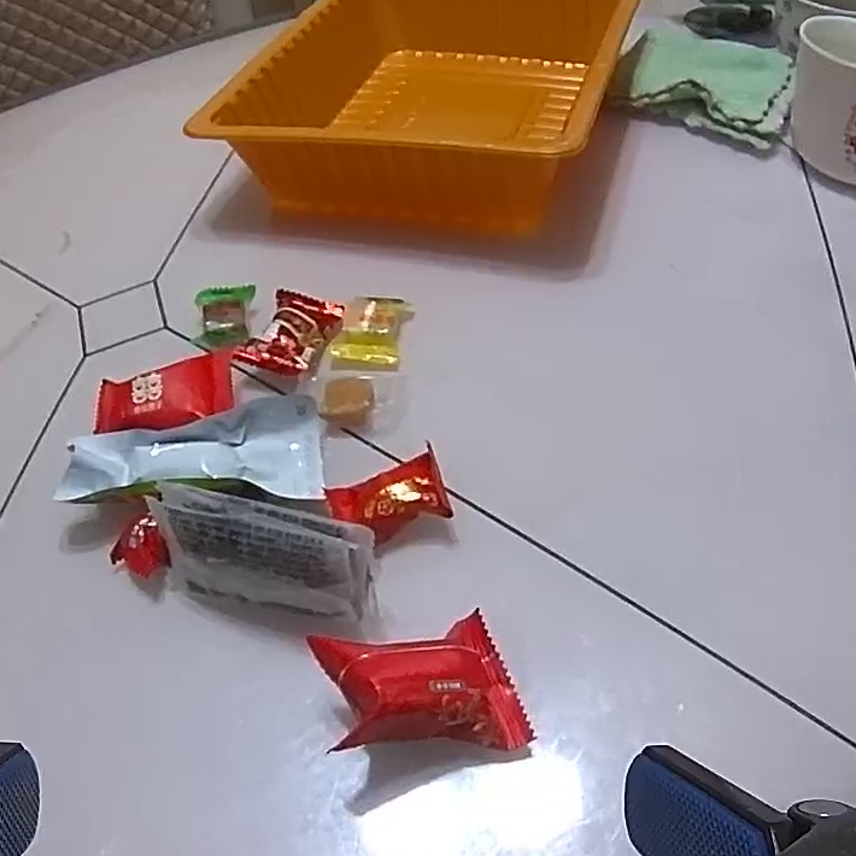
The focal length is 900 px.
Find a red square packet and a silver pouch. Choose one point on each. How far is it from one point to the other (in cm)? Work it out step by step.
Red square packet: pixel (163, 393), depth ≈ 38.1 cm
Silver pouch: pixel (197, 457), depth ≈ 36.1 cm
Difference across the image ≈ 3.5 cm
Depth difference = 38.1 - 36.1 = 2.0 cm
Distance = sqrt(difference across the image^2 + depth difference^2) = sqrt(3.5^2 + 2.0^2) = 4.0 cm
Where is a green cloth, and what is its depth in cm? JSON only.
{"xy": [709, 77], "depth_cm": 48.7}
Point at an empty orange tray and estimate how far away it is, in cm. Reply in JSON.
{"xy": [420, 168], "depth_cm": 43.1}
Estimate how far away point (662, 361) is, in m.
0.385
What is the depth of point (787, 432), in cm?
35.0
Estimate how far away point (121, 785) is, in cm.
30.7
